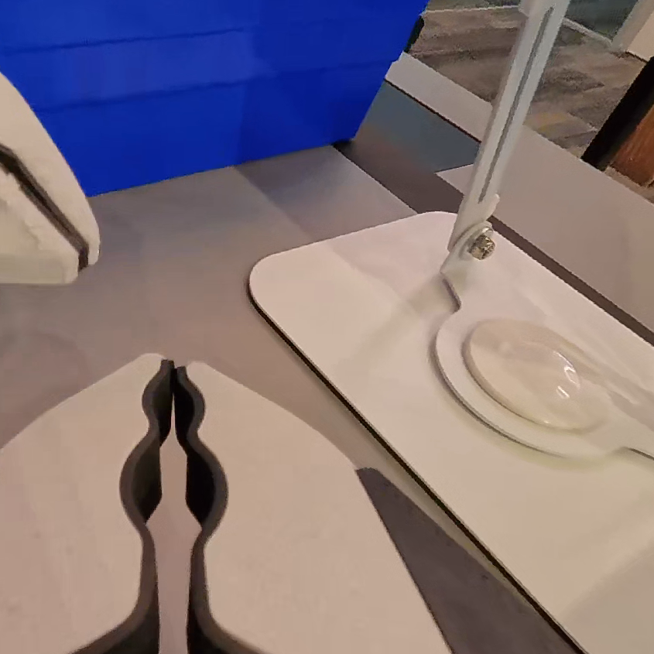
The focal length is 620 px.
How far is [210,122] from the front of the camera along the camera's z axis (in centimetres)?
32.9

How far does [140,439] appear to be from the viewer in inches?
3.75

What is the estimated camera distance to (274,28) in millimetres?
314

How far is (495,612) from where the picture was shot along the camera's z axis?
0.254ft

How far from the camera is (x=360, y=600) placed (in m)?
0.075

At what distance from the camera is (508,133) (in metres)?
0.287
